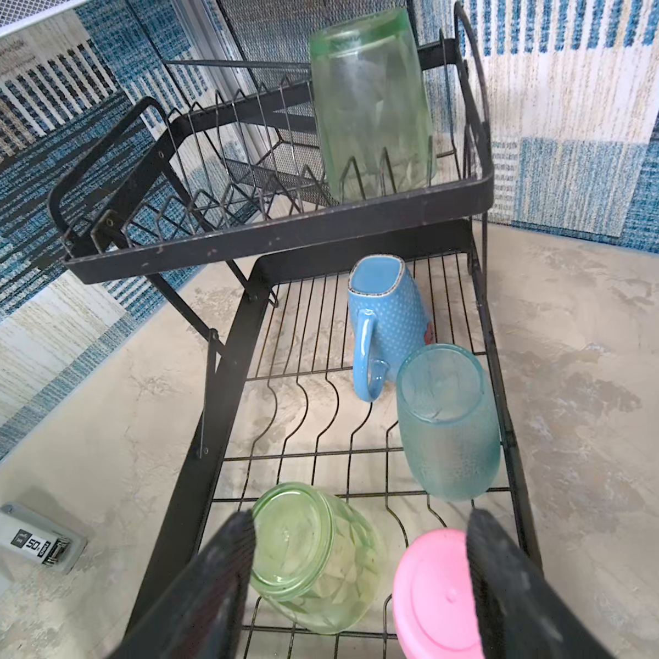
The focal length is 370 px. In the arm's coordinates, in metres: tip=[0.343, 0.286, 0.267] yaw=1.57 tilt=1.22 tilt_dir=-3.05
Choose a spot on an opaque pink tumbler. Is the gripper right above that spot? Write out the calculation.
Opaque pink tumbler: at (433, 598)
Where the gripper would land: (424, 615)
Gap right in the image ≈ 0.005 m
Gap up in the image ≈ 0.006 m
Image right, in the arm's axes = (cos(yaw), sin(yaw)) = (cos(1.57), sin(1.57)) = (0.001, 1.000)
Image up, in the arm's axes = (-sin(yaw), cos(yaw)) = (-1.000, 0.001)
Move = gap right · image right + gap up · image up = 0.005 · (0.001, 1.000) + 0.006 · (-1.000, 0.001) = (-0.006, 0.005) m
New position = tip + move = (0.343, 0.286) + (-0.006, 0.005) = (0.337, 0.291) m
Distance to move = √((-0.006)² + 0.005²) = 0.008 m
Lined up (within 0.02 m)? 0.008 < 0.02, so yes
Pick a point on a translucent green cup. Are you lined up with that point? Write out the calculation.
Translucent green cup: at (319, 550)
Where the gripper would land: (424, 615)
Gap right in the image ≈ -0.064 m
Gap up in the image ≈ 0.034 m
Image right, in the arm's axes = (cos(yaw), sin(yaw)) = (cos(1.57), sin(1.57)) = (0.001, 1.000)
Image up, in the arm's axes = (-sin(yaw), cos(yaw)) = (-1.000, 0.001)
Move = gap right · image right + gap up · image up = -0.064 · (0.001, 1.000) + 0.034 · (-1.000, 0.001) = (-0.034, -0.064) m
New position = tip + move = (0.343, 0.286) + (-0.034, -0.064) = (0.309, 0.222) m
Distance to move = √((-0.034)² + (-0.064)²) = 0.072 m
Lined up (within 0.02 m)? 0.072 ≥ 0.02, so no
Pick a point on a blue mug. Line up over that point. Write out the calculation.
Blue mug: at (392, 325)
Where the gripper would land: (424, 615)
Gap right in the image ≈ -0.008 m
Gap up in the image ≈ 0.200 m
Image right, in the arm's axes = (cos(yaw), sin(yaw)) = (cos(1.57), sin(1.57)) = (0.001, 1.000)
Image up, in the arm's axes = (-sin(yaw), cos(yaw)) = (-1.000, 0.001)
Move = gap right · image right + gap up · image up = -0.008 · (0.001, 1.000) + 0.200 · (-1.000, 0.001) = (-0.200, -0.008) m
New position = tip + move = (0.343, 0.286) + (-0.200, -0.008) = (0.143, 0.278) m
Distance to move = √((-0.200)² + (-0.008)²) = 0.200 m
Lined up before moving (within 0.02 m)? 0.200 ≥ 0.02, so no
